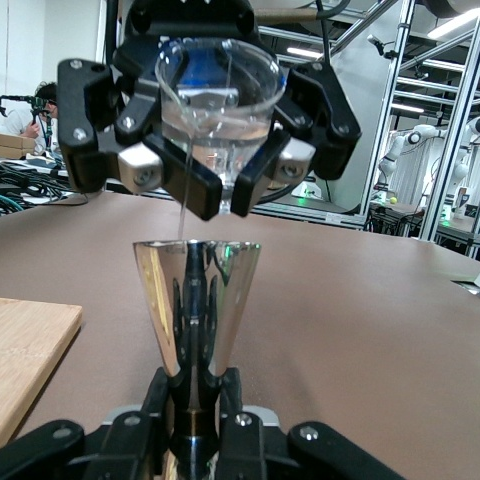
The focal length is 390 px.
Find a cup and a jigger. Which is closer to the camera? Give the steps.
Cup: at (221, 85), depth ≈ 18.9 cm
Jigger: at (196, 282), depth ≈ 11.0 cm
Comparison: 11.0 < 18.9
Closer to the camera: jigger
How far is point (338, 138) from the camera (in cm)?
19.7
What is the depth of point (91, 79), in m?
0.199
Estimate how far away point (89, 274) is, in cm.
50.5
